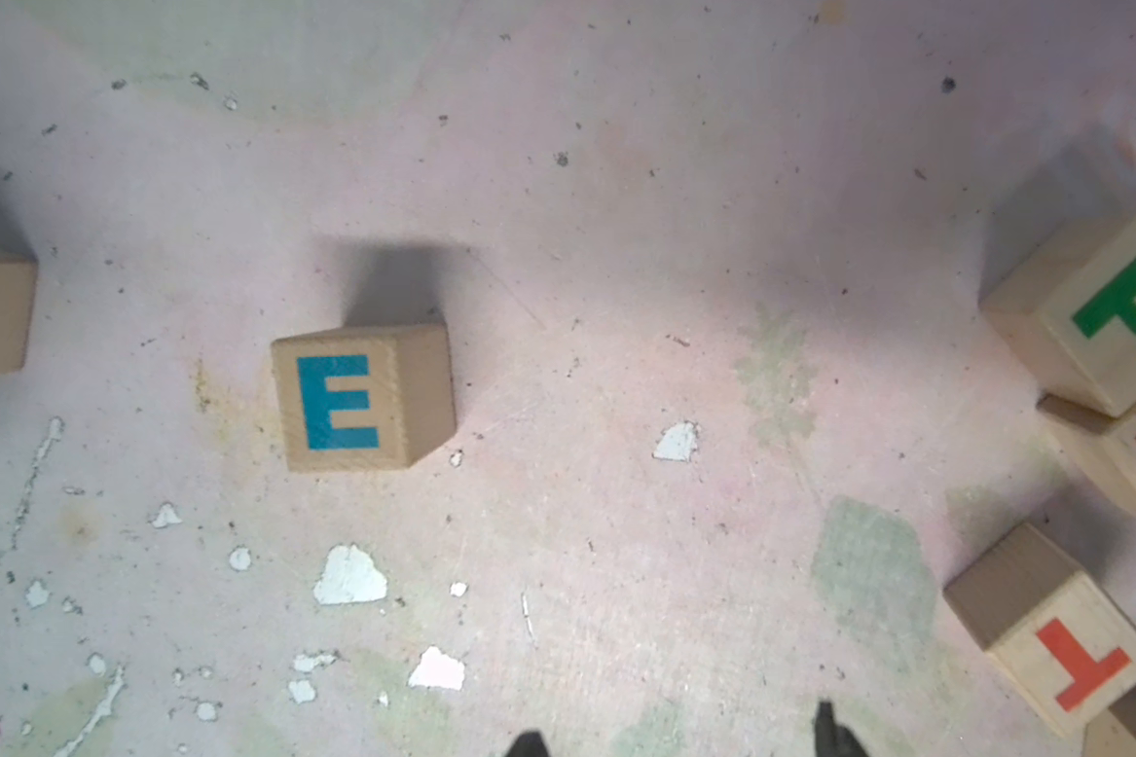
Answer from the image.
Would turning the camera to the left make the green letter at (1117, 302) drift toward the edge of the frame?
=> Yes
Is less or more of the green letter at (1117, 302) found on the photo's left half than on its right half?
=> Less
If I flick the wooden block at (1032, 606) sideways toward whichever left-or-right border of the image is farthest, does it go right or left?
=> Left
